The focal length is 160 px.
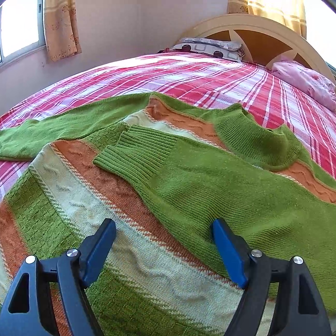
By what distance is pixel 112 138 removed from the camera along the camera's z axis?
0.595 ft

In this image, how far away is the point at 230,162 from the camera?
0.480ft

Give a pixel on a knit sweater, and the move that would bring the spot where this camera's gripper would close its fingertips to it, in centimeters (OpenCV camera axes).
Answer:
[115,196], offset (-4.0, -2.1, -0.2)

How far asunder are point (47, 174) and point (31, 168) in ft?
0.085

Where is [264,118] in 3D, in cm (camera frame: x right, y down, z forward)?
(18.0, -9.5, 24.6)

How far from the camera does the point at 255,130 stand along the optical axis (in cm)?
16.5

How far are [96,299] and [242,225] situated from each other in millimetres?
116

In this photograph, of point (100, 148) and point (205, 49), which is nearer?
point (100, 148)

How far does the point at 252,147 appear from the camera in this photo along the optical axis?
16.5cm

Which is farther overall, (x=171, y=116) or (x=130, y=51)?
(x=130, y=51)

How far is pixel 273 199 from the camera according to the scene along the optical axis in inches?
4.63

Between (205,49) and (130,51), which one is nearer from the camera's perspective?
(205,49)

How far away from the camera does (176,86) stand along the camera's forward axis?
324 millimetres

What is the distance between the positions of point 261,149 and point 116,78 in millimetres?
430

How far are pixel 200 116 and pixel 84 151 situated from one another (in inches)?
6.53

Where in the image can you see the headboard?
(260, 34)

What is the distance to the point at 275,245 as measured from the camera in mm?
91

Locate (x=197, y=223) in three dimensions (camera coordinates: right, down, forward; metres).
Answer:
(0.021, 0.040, 0.109)

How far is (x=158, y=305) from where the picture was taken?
0.067 m
